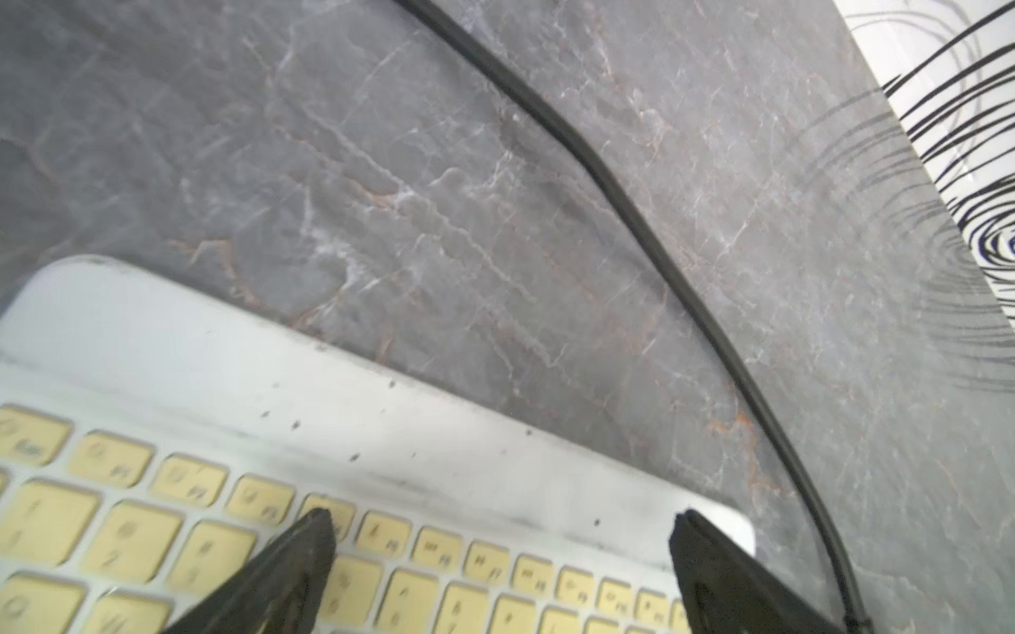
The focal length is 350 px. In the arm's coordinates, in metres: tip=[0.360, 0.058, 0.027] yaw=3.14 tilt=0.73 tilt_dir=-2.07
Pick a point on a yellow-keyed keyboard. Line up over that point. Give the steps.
Yellow-keyed keyboard: pixel (135, 516)
Where the gripper would land: (480, 499)
Error right in the image ≈ -0.087 m
Error up in the image ≈ 0.005 m (measured in the arm's xy plane; from this camera angle, the point appears below the landing spot)
Image right, in the arm's axes = (cos(yaw), sin(yaw)) = (cos(3.14), sin(3.14)) = (-1.000, 0.002)
Image up, in the arm's axes = (-sin(yaw), cos(yaw)) = (-0.002, -1.000)
Move = error right × image right + error up × image up = -0.087 × (-1.000, 0.002) + 0.005 × (-0.002, -1.000) = (0.087, -0.005) m
Target = tip + move = (0.360, 0.058) + (0.087, -0.005) = (0.447, 0.053) m
Length of the move = √(0.087² + (-0.005)²) = 0.087 m
Lined up to begin with (within 0.02 m)? 0.087 ≥ 0.02, so no
